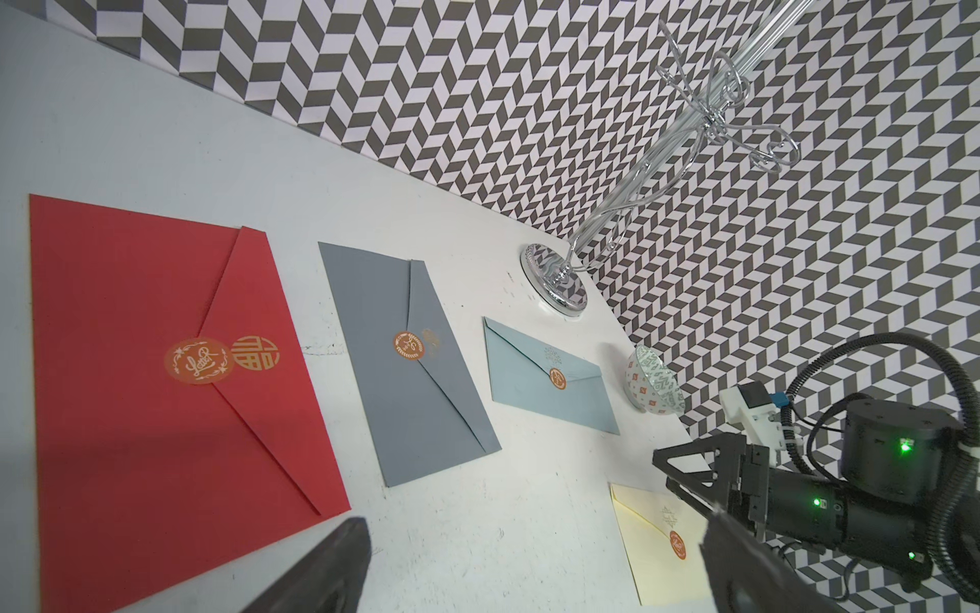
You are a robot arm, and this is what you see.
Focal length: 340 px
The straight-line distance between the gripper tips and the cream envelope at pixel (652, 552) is 37 centimeters.
